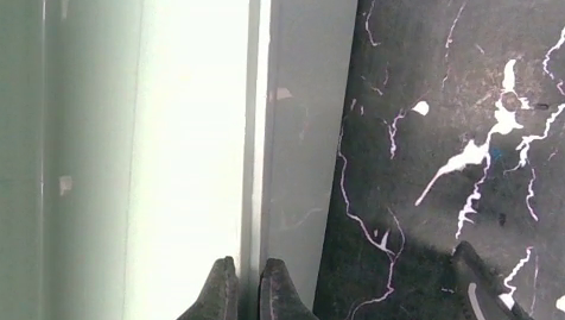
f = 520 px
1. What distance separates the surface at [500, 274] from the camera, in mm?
202 millimetres, roughly.
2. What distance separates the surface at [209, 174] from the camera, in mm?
254 millimetres, roughly.
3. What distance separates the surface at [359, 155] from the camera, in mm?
223 millimetres, roughly.
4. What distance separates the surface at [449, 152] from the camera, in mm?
206 millimetres, roughly.
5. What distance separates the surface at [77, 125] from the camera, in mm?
275 millimetres, roughly.
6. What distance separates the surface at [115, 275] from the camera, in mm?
290 millimetres, roughly.
